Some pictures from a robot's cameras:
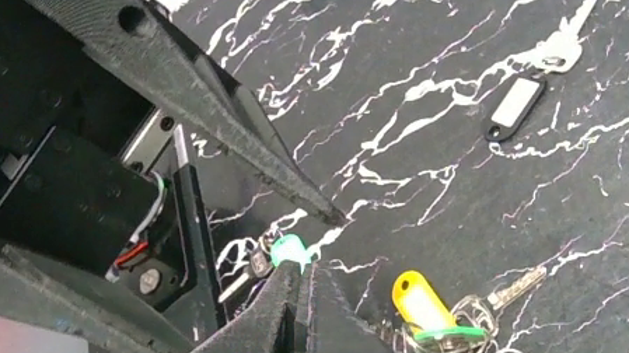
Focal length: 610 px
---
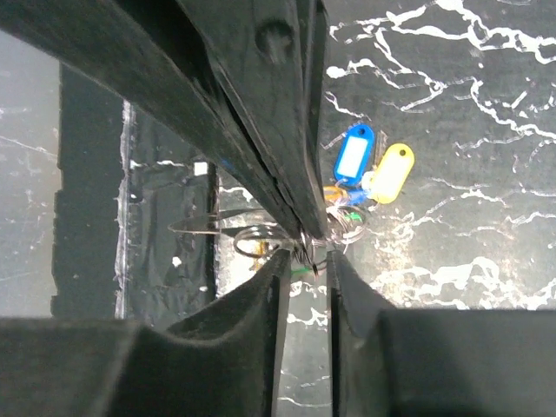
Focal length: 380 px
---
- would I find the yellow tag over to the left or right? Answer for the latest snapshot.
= right
